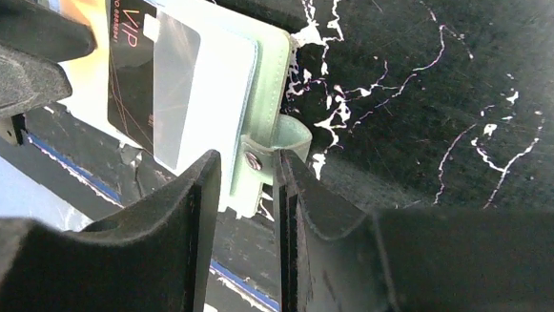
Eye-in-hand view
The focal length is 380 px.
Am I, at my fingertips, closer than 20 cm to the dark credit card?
Yes.
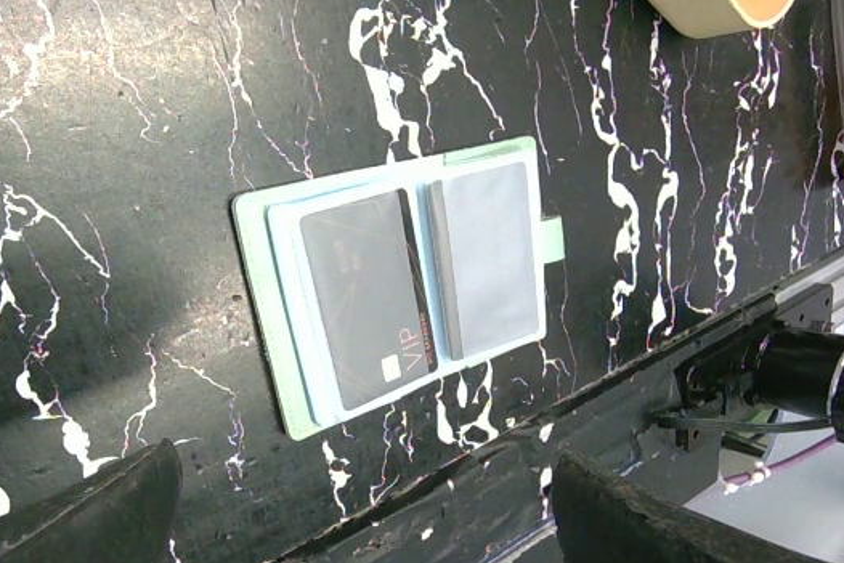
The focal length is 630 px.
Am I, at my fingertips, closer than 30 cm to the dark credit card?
Yes.
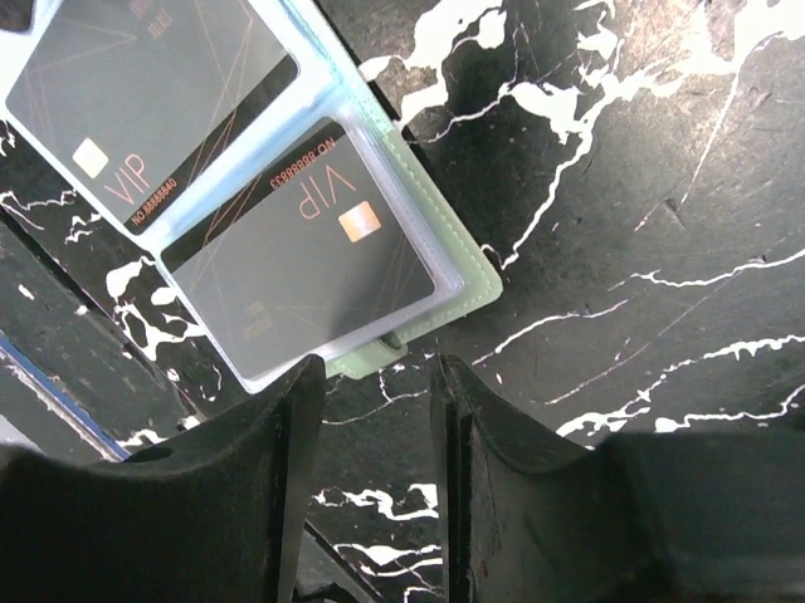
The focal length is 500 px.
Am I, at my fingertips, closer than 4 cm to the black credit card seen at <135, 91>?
No.
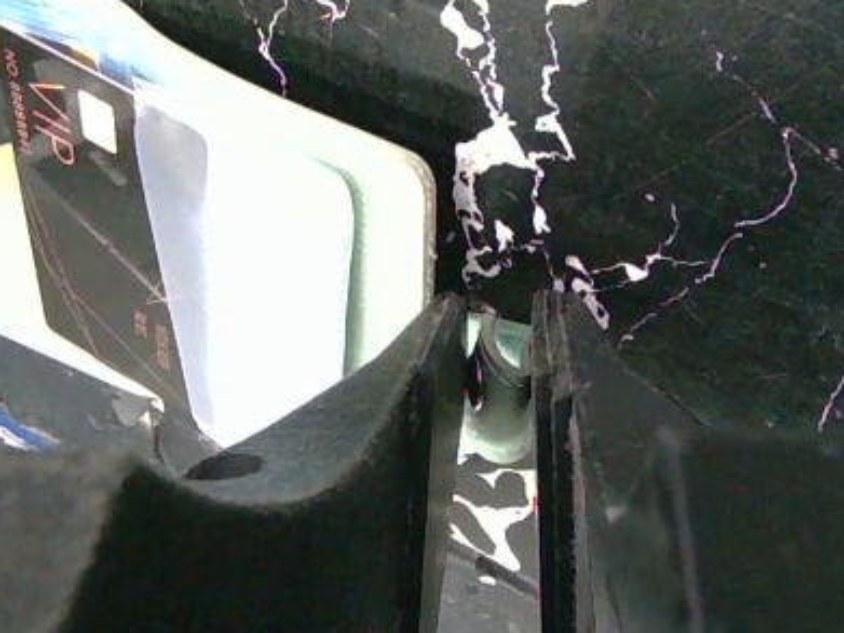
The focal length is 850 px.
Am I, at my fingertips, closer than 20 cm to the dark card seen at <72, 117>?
Yes.
